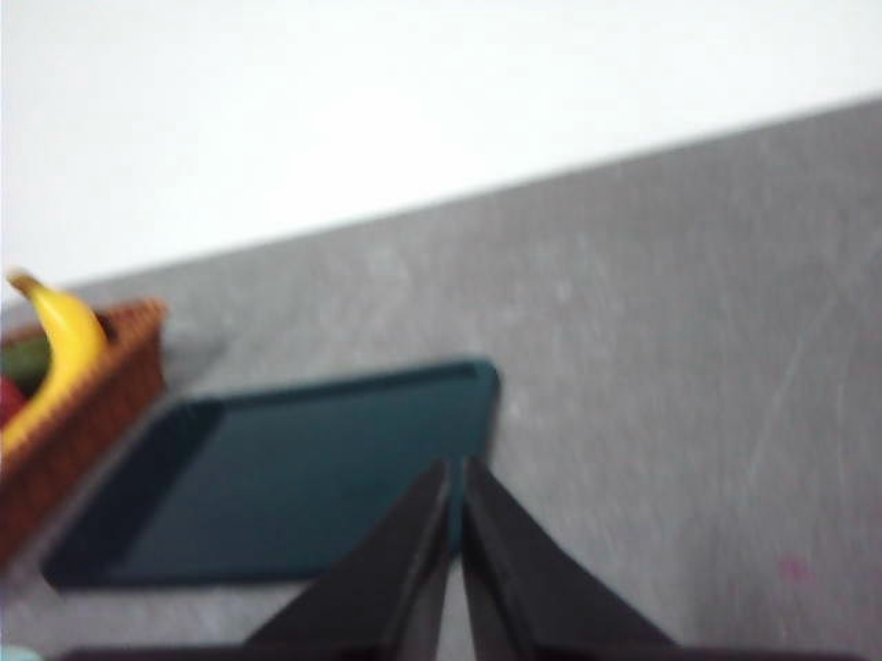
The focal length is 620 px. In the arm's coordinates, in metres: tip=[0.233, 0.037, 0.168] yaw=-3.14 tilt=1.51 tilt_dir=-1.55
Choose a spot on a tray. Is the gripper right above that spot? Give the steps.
Tray: at (291, 482)
Spot straight below the gripper: below the image
Offset right in the image ≈ -0.142 m
Offset up in the image ≈ 0.196 m
Image right, in the arm's axes = (cos(yaw), sin(yaw)) = (cos(-3.14), sin(-3.14)) = (-1.000, -0.002)
Image up, in the arm's axes = (-sin(yaw), cos(yaw)) = (0.002, -1.000)
Move = offset right * image right + offset up * image up = -0.142 * (-1.000, -0.002) + 0.196 * (0.002, -1.000) = (0.142, -0.196) m
New position = tip + move = (0.233, 0.037) + (0.142, -0.196) = (0.375, -0.159) m
Length of the move = sqrt(0.142^2 + (-0.196)^2) = 0.242 m
Lined up (within 0.02 m)? 0.242 >= 0.02, so no
